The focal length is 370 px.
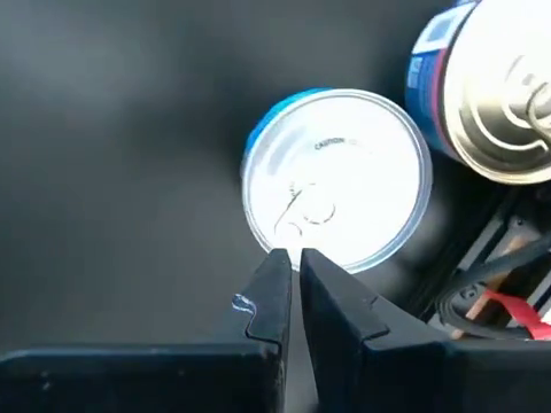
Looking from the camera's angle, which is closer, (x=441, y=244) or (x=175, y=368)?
(x=175, y=368)

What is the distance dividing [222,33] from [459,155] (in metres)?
0.116

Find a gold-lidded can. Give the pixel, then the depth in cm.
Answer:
(527, 94), 14.8 cm

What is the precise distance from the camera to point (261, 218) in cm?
16.5

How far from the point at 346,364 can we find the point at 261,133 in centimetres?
10.5

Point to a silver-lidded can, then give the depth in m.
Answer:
[338,180], 0.164 m

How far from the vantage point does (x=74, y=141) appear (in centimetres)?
17.5

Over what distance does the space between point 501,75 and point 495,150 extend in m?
0.030

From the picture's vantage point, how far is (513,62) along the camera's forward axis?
144 mm

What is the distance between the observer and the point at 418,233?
0.209 meters

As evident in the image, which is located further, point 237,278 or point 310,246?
point 237,278

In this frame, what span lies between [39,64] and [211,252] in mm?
119

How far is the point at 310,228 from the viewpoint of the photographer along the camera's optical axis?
6.70 inches

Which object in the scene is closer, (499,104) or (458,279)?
(499,104)

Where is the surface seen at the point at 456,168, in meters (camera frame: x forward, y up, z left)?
(0.199, 0.020, -0.096)

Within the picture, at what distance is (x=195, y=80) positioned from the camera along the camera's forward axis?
172 mm

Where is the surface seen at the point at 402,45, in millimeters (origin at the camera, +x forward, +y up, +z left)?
(177, 76, -60)

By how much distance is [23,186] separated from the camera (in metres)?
0.179

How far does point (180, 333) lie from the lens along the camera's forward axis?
21.6 centimetres
